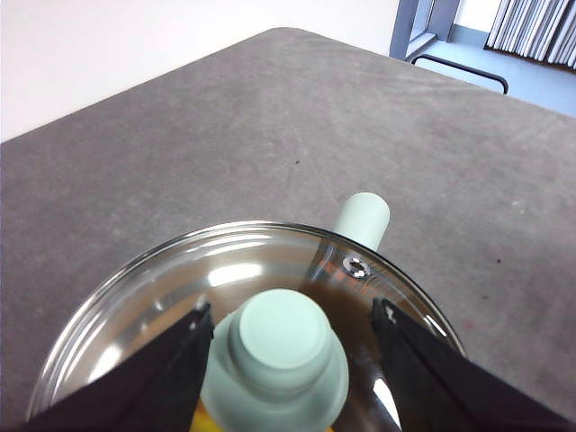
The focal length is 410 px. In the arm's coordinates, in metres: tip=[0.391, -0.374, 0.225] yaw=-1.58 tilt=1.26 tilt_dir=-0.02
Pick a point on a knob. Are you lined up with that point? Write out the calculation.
Knob: pixel (279, 355)
Where the gripper would land, going straight down: (297, 318)
Offset right in the picture: about -0.005 m
Offset up in the picture: about -0.012 m
Picture right, in the arm's axes = (cos(yaw), sin(yaw)) = (cos(-1.58), sin(-1.58)) = (-0.009, -1.000)
Picture up, in the arm's axes = (-sin(yaw), cos(yaw)) = (1.000, -0.009)
Move = offset right * picture right + offset up * picture up = -0.005 * (-0.009, -1.000) + (-0.012) * (1.000, -0.009) = (-0.012, 0.005) m
New position = tip + move = (0.391, -0.374) + (-0.012, 0.005) = (0.379, -0.369) m
Length of the move = sqrt((-0.012)^2 + 0.005^2) = 0.013 m
Lined up (within 0.02 m)? 0.013 < 0.02, so yes
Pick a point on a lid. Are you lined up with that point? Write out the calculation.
Lid: pixel (180, 279)
Where the gripper would land, going straight down: (297, 318)
Offset right in the picture: about -0.051 m
Offset up in the picture: about 0.049 m
Picture right, in the arm's axes = (cos(yaw), sin(yaw)) = (cos(-1.58), sin(-1.58)) = (-0.009, -1.000)
Picture up, in the arm's axes = (-sin(yaw), cos(yaw)) = (1.000, -0.009)
Move = offset right * picture right + offset up * picture up = -0.051 * (-0.009, -1.000) + 0.049 * (1.000, -0.009) = (0.049, 0.051) m
New position = tip + move = (0.391, -0.374) + (0.049, 0.051) = (0.440, -0.323) m
Length of the move = sqrt(0.049^2 + 0.051^2) = 0.071 m
Lined up (within 0.02 m)? 0.071 >= 0.02, so no
